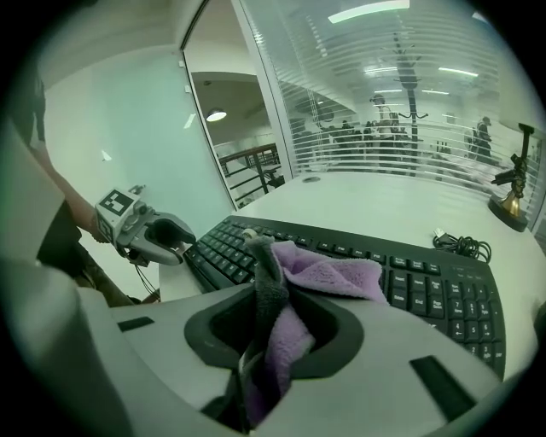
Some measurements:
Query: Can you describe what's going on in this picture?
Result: A gripper holds a purple and dark grey cloth over a black keyboard on a white desk, while a second gripper device is near the keyboard's left end. A coiled black cable and a small stand with a gold-coloured base are also on the desk. Behind it are a glass partition with blinds and a larger room beyond.
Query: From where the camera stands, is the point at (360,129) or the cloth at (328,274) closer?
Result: The cloth at (328,274).
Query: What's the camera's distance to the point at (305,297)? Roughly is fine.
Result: About 77 mm.
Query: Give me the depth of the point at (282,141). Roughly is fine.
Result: About 531 mm.
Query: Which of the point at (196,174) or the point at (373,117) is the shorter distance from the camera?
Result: The point at (373,117).
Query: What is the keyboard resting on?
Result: The keyboard is resting on a white desk.
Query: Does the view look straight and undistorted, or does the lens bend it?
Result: The lens bends it, with a strong fisheye curve and dark, rounded corners.
